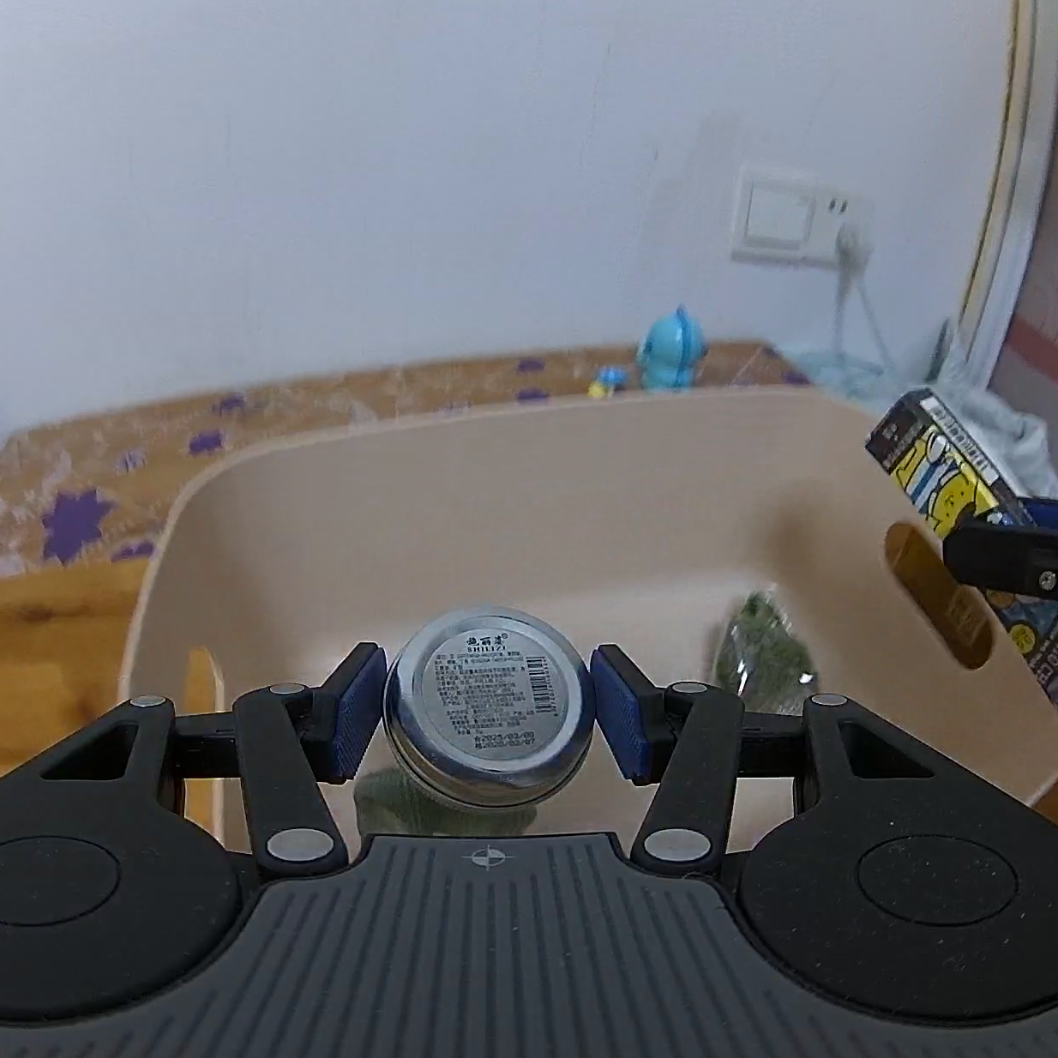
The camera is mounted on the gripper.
- farther of the round silver tin and the tan bin: The tan bin.
- the round silver tin breadth: 4.5 cm.
- the green packet depth value: 26.5 cm.
- the wooden bench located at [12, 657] observed depth: 28.2 cm.
